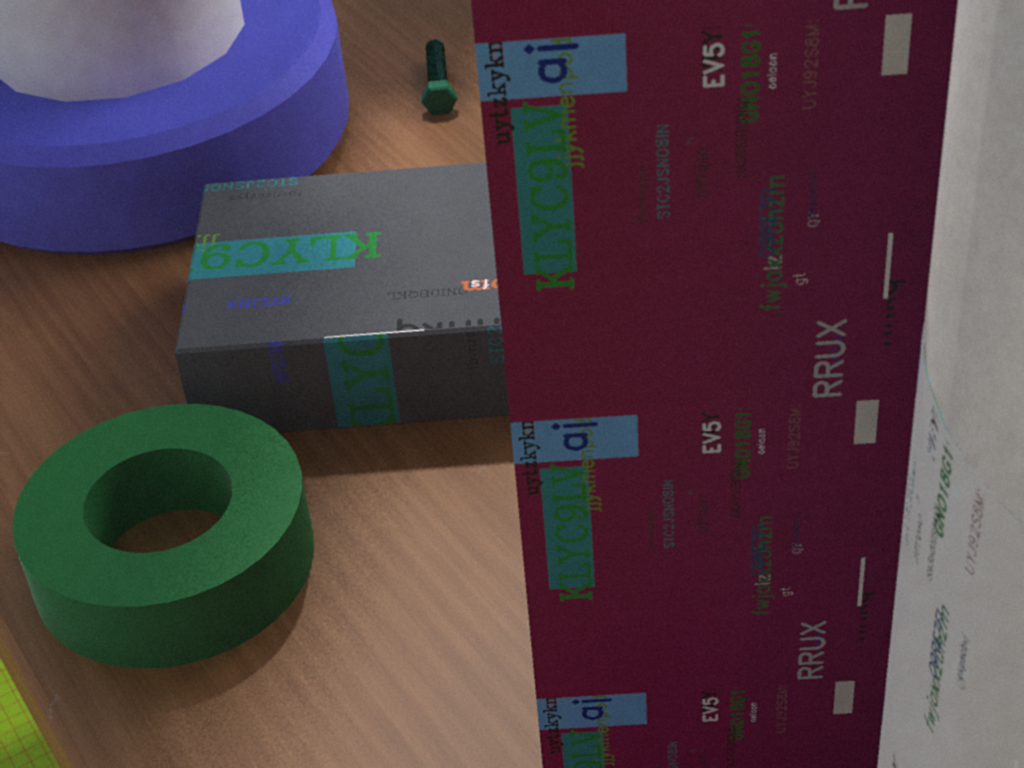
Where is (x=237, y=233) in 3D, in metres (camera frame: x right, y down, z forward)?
(-0.068, -0.037, 0.436)

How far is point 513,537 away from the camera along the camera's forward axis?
388mm

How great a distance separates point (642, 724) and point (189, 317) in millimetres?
169

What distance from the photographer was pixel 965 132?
0.161 meters

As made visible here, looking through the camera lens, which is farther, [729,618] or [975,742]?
[729,618]

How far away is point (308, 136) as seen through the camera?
1.610 feet

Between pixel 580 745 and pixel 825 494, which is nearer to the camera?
pixel 825 494

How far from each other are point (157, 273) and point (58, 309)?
0.028 m

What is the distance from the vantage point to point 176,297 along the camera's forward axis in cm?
46.4

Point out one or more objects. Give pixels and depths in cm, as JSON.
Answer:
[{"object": "bolt", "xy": [437, 83], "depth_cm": 51.9}]

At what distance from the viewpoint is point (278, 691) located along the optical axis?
35.9cm

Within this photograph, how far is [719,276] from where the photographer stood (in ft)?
0.766

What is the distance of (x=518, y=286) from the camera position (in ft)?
0.768

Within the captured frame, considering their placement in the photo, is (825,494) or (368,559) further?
(368,559)

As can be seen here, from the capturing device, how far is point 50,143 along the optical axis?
460mm

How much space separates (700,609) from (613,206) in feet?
0.255

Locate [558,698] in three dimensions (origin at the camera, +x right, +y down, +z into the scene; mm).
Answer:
(8, 51, 289)
